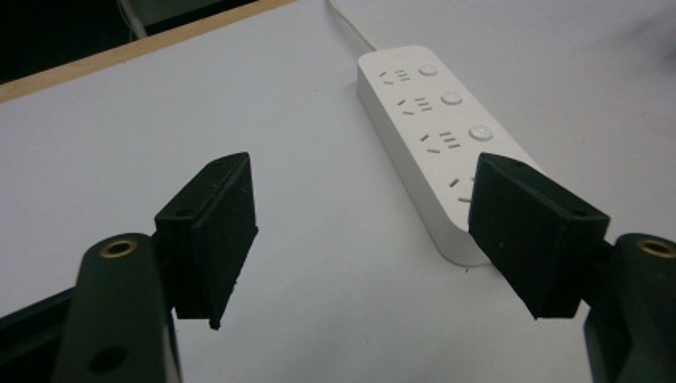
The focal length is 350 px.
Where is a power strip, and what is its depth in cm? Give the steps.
Position in the image: (437, 128)
Endpoints: (399, 172), (497, 121)
Apparent span = √((497 − 399)² + (172 − 121)²) = 110 px
Physical span ≈ 7.4 cm
Distance from the camera = focal length × physical span / apparent span = 350 × 7.4 / 110 = 23.5 cm
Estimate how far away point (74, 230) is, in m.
0.235
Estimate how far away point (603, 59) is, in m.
0.338
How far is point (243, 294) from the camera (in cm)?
19.5
